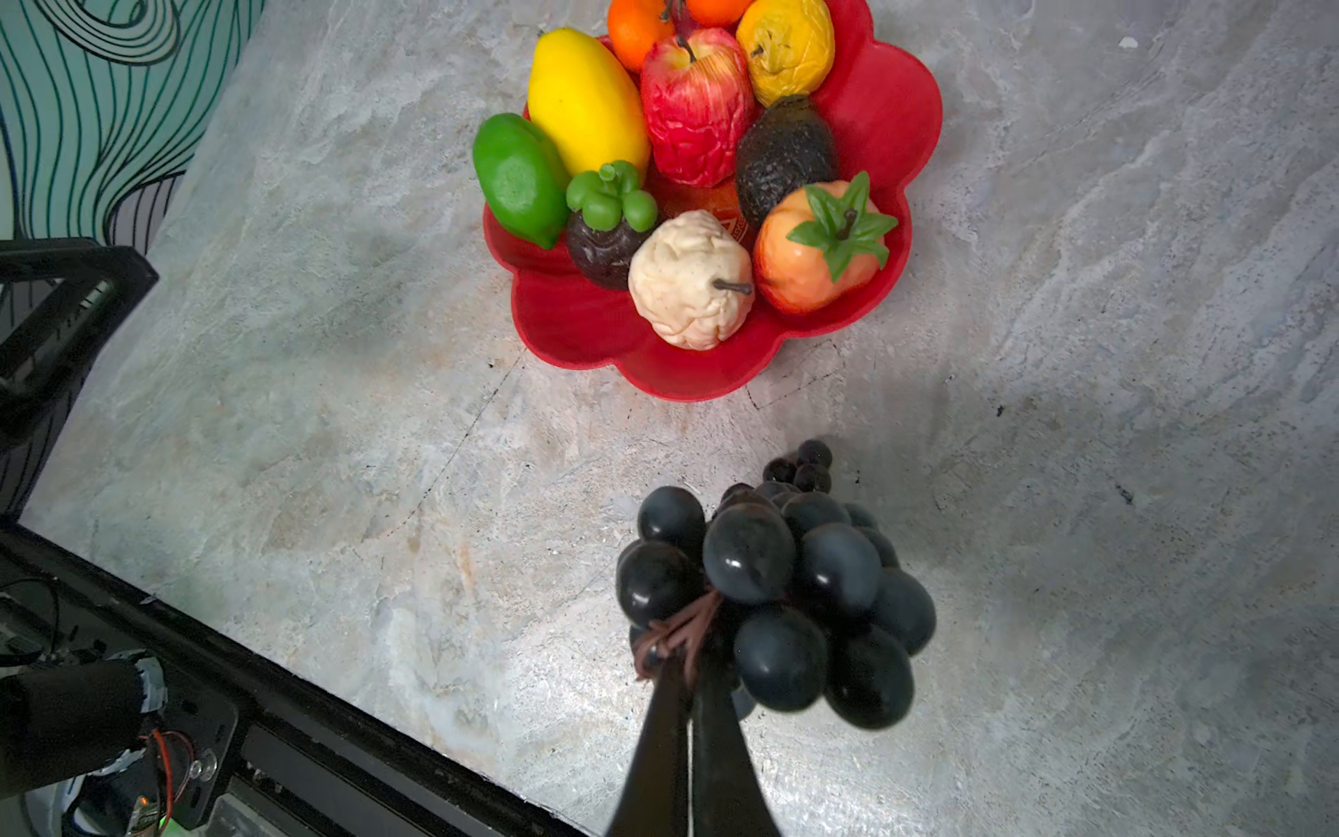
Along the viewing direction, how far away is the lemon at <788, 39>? I'd say 24.4 cm.
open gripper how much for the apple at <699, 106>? That'd be about 6.0 cm.
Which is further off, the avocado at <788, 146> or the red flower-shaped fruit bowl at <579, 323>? The red flower-shaped fruit bowl is farther.
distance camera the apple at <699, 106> Approximately 25.2 cm.
